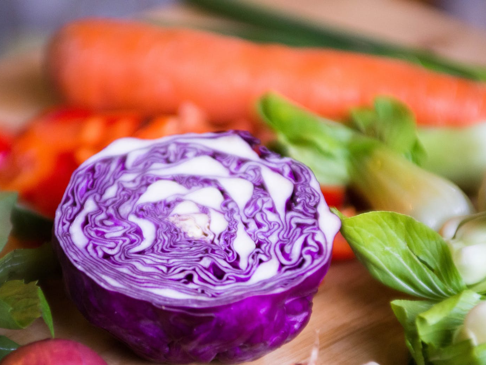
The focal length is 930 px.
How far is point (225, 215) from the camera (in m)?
0.373
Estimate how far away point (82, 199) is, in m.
0.384
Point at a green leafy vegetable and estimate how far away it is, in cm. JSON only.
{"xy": [367, 158], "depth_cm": 44.3}
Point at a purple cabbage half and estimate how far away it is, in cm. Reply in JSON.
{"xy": [195, 246], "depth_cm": 36.0}
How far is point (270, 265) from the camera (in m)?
0.355
